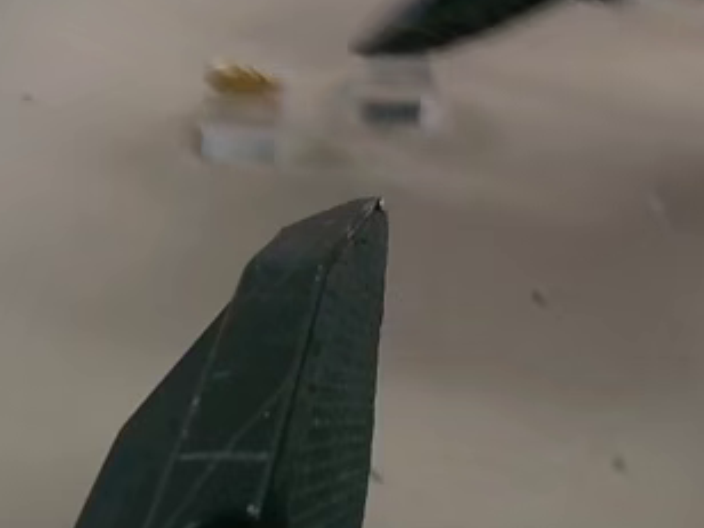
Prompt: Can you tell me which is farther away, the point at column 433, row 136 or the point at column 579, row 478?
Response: point at column 433, row 136

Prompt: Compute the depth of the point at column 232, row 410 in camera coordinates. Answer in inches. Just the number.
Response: 2.7

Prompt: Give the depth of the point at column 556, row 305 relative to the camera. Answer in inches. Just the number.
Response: 11.6

